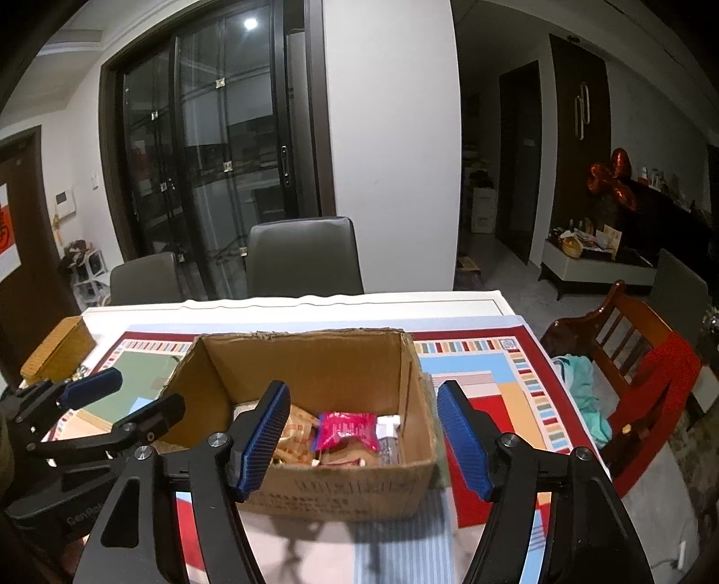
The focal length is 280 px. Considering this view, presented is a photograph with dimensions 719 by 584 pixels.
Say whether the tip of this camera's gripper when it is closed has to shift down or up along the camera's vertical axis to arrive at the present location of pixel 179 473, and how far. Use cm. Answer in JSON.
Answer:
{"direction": "down", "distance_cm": 1.6}

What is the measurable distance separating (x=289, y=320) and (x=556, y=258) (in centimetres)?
215.9

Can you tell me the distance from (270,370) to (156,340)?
17.57 inches

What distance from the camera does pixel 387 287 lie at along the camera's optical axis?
57.76 inches

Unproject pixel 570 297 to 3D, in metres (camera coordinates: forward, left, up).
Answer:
(1.870, -1.752, 0.101)

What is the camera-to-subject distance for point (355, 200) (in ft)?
4.006

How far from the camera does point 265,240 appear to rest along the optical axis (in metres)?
0.863

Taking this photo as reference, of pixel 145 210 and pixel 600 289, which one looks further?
pixel 600 289

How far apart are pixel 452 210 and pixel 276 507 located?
1323 mm

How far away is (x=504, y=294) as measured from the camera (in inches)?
78.06

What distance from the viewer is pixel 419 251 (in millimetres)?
1350

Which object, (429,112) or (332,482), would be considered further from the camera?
(429,112)

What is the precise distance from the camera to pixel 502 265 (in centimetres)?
243.3

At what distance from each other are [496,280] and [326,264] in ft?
5.933

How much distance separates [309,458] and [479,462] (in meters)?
0.259

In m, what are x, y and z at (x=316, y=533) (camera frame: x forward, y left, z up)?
(0.218, 0.049, -0.234)

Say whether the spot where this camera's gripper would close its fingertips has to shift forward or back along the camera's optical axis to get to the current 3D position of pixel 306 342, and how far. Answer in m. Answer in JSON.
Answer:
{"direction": "forward", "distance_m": 0.146}

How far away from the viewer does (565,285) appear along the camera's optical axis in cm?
182.6

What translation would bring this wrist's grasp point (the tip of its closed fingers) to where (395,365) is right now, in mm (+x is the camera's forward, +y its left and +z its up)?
(163, -33, -24)

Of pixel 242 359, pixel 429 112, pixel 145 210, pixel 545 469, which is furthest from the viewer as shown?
pixel 145 210

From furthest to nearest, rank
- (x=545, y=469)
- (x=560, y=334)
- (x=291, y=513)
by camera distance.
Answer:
(x=560, y=334) → (x=291, y=513) → (x=545, y=469)

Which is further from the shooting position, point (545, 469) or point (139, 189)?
point (139, 189)

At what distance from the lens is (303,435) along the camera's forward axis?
0.285 metres

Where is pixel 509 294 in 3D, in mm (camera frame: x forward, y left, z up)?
(1978, -1150, 122)

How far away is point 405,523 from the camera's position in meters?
0.224

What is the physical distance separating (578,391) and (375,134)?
47.29 inches

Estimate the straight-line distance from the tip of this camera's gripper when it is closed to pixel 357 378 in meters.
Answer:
0.177
